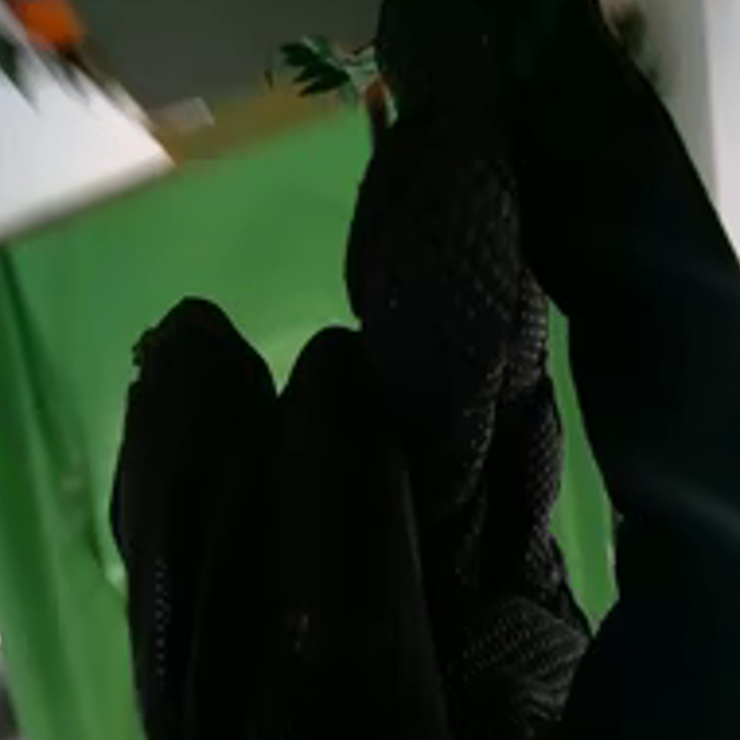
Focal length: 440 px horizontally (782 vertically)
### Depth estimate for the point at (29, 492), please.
Depth: 50.4 in.

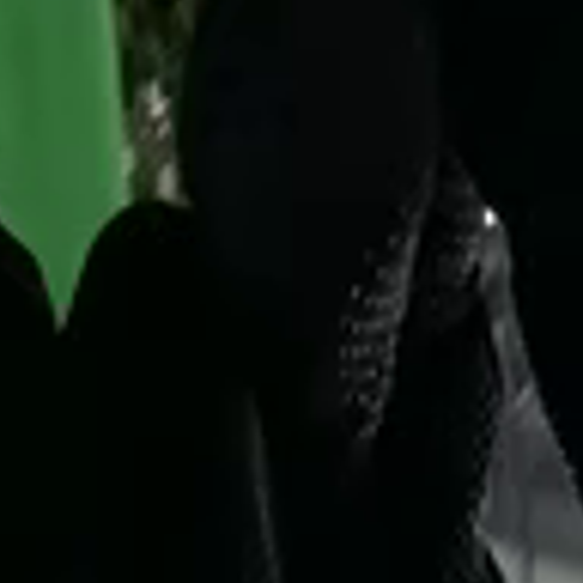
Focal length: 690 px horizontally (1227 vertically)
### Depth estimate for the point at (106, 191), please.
Depth: 56.2 in.

